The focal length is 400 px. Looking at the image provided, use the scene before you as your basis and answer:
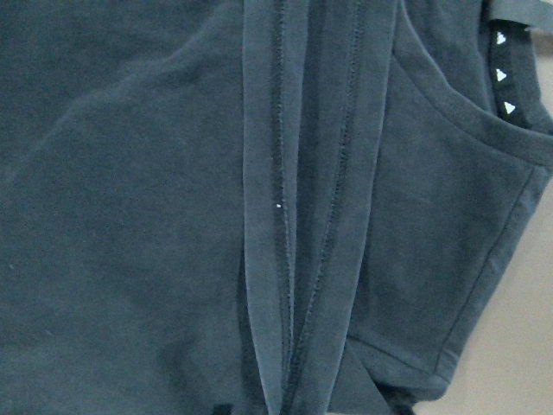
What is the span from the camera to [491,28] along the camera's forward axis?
8.75 inches

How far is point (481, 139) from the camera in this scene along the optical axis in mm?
217

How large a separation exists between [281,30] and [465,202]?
13.5cm

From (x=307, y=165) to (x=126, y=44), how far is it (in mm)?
113

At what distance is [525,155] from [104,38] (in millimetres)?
234

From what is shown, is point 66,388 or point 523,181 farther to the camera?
point 523,181

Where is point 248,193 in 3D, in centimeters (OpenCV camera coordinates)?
(-1.5, -0.7, 20.8)

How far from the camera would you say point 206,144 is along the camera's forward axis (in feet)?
0.683

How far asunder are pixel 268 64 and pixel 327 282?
119 mm

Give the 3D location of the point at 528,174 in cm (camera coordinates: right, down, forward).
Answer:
(13.8, -1.8, 21.9)

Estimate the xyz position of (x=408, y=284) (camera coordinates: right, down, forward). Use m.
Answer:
(0.070, 0.042, 0.213)

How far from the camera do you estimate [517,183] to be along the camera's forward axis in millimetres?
219

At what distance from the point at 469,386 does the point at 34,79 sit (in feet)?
0.924

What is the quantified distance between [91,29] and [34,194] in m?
0.089

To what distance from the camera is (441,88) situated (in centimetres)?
21.6

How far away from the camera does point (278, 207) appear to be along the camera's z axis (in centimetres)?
20.8

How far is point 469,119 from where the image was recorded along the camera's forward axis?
0.712ft

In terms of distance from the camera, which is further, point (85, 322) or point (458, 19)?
point (458, 19)

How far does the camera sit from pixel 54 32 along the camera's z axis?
0.676 ft

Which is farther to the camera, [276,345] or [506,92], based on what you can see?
[506,92]

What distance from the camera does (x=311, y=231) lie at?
8.31 inches
